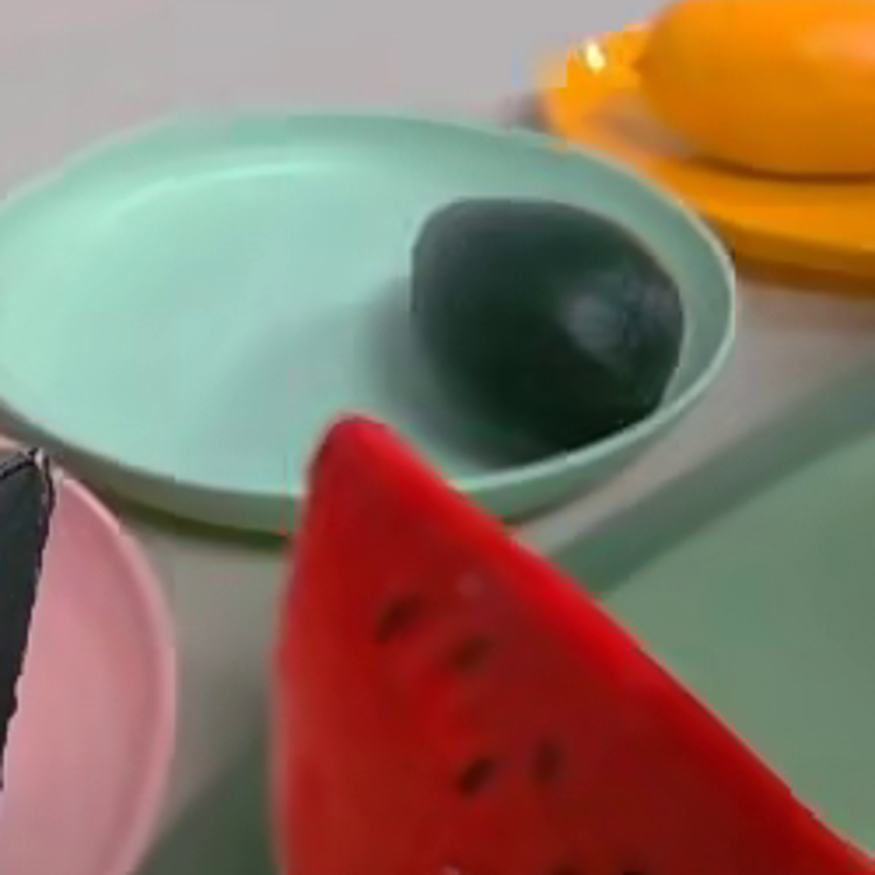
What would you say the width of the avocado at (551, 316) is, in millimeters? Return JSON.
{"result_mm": 63}

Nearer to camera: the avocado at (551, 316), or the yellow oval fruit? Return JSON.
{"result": "avocado"}

